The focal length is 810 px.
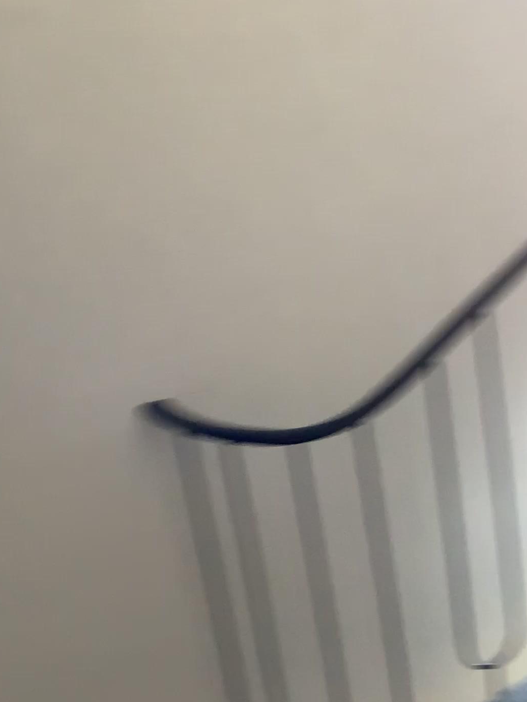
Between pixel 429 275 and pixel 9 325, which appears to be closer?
pixel 9 325

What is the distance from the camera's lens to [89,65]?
1692 mm

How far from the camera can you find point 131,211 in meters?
1.80

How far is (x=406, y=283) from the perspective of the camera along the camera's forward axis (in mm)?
2040

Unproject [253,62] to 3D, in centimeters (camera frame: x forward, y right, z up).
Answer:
(179, -2, 64)

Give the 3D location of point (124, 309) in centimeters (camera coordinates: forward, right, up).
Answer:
(185, -31, 9)

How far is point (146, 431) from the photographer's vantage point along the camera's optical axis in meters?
1.94

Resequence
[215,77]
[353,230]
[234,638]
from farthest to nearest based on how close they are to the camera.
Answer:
[234,638] > [353,230] > [215,77]

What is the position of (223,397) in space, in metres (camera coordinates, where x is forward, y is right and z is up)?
(1.98, -0.10, -0.11)

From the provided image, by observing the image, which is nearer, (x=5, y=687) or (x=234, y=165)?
(x=234, y=165)

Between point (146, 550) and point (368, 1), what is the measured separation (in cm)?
140

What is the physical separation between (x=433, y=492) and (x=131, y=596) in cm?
83

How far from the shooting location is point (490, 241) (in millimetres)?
2077

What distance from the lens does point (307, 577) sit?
7.14ft

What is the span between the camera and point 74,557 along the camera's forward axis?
6.48 ft

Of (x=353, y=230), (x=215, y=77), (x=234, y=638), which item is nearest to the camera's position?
(x=215, y=77)

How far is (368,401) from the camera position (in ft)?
6.71

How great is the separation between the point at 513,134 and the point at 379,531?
1106 millimetres

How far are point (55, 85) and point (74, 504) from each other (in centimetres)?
94

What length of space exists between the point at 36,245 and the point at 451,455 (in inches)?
47.9

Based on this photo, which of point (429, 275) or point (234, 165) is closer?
point (234, 165)

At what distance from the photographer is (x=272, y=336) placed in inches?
77.7

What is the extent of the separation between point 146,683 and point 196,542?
39cm
